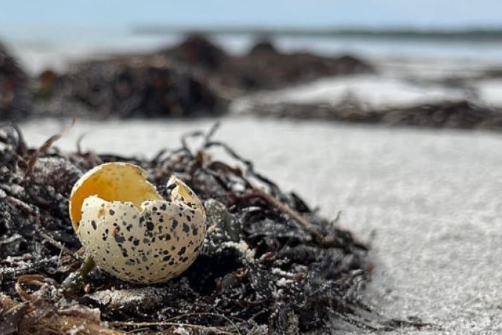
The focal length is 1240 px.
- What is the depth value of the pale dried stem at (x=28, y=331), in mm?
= 257
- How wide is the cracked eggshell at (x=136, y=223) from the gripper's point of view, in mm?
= 30
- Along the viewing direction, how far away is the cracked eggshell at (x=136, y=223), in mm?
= 266
